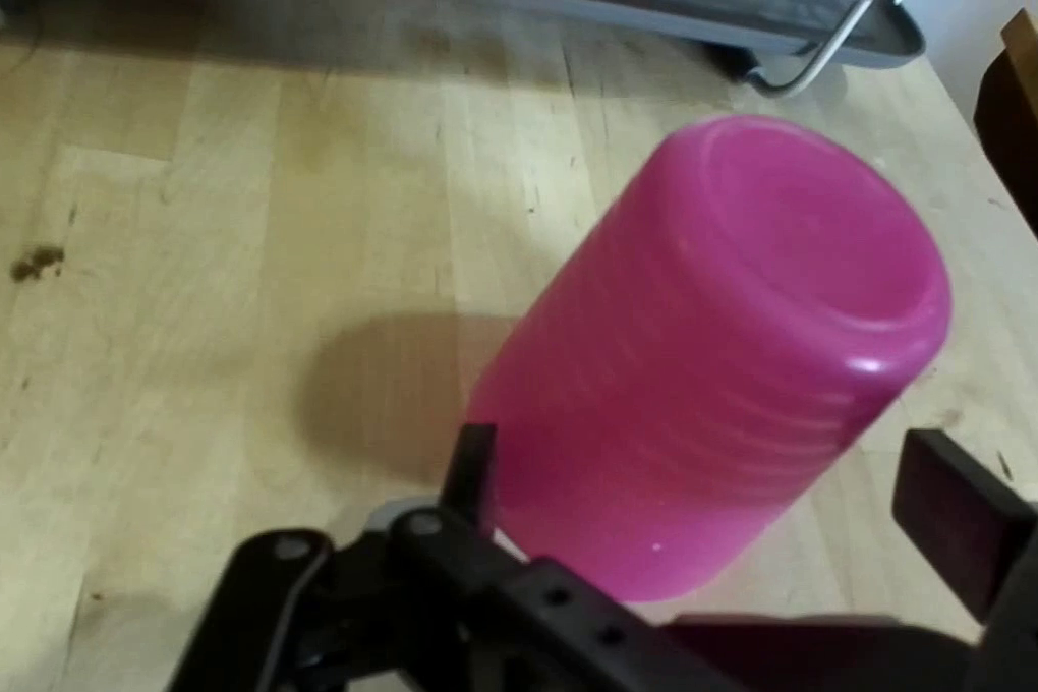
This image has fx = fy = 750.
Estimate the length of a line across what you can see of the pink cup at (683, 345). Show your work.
True size: about 6.0 cm
Endpoints: (580, 247), (819, 474)
Apparent size = sqrt((819 - 580)^2 + (474 - 247)^2) = 330 px
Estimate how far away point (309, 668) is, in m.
0.096
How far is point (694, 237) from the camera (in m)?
0.115
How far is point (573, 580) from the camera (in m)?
0.094
